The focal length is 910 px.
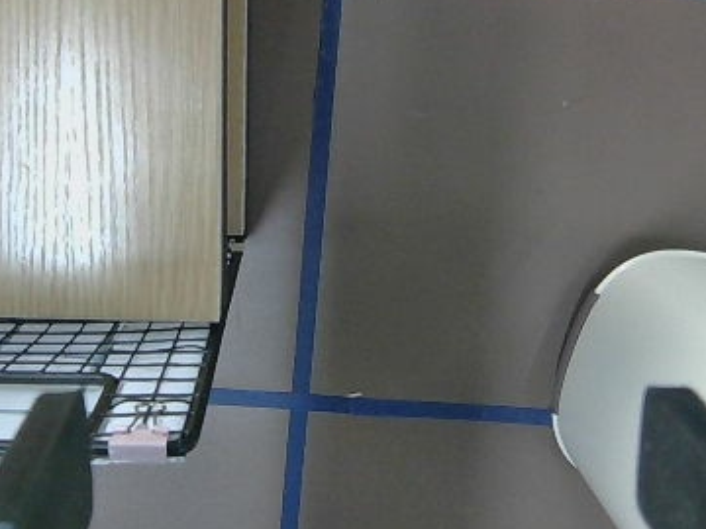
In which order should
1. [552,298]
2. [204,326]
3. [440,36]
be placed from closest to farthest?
[204,326], [440,36], [552,298]

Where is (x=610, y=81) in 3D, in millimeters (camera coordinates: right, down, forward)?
(134, -96, 481)

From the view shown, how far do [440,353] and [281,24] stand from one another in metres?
0.196

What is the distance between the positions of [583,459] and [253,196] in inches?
8.28

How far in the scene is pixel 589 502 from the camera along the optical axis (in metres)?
0.526

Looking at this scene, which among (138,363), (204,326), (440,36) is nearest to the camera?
(138,363)

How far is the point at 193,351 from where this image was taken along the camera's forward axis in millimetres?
402

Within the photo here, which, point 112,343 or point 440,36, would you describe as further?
point 440,36

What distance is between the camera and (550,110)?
481mm

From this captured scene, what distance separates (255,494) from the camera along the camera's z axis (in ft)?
1.677

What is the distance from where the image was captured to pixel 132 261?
40.6 centimetres

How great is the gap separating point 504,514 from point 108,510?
21.9 centimetres

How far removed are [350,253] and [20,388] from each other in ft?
0.628

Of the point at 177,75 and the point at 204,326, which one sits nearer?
the point at 177,75

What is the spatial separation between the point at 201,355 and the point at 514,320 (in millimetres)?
186

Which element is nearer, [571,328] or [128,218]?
[128,218]

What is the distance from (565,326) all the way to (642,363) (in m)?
0.078

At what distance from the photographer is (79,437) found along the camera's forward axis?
5.69 inches

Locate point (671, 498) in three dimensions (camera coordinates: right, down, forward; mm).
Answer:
(48, 35, 143)

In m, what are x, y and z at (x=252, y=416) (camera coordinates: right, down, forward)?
(-0.055, 0.083, 0.501)

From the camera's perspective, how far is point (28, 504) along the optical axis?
11.7 cm

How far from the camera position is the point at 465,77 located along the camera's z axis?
0.474 metres

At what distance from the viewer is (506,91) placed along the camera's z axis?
478 mm
